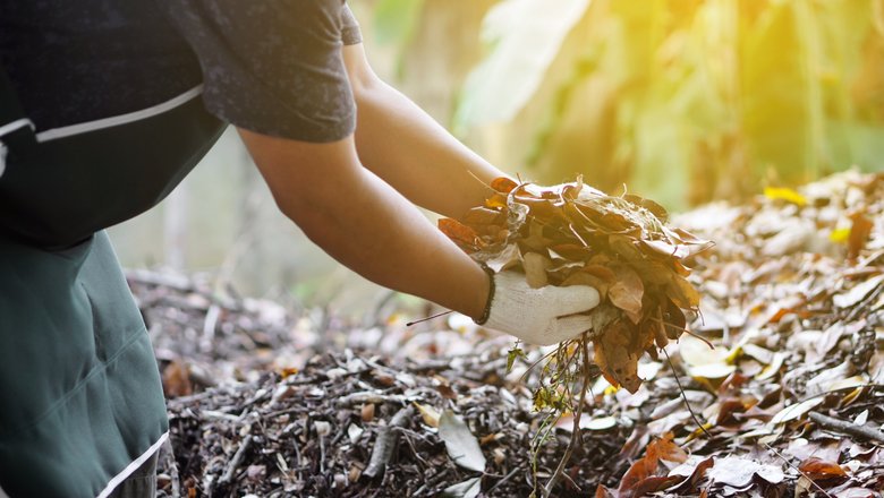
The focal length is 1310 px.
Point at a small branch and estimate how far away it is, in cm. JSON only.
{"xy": [683, 394], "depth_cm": 162.6}
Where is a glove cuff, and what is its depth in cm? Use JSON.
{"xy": [490, 295], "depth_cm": 143.1}
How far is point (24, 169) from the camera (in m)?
1.276
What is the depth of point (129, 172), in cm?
131.4
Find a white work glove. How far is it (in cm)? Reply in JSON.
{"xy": [540, 309], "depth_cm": 144.9}
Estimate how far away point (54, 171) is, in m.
1.283
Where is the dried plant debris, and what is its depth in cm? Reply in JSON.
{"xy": [591, 259], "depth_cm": 150.9}
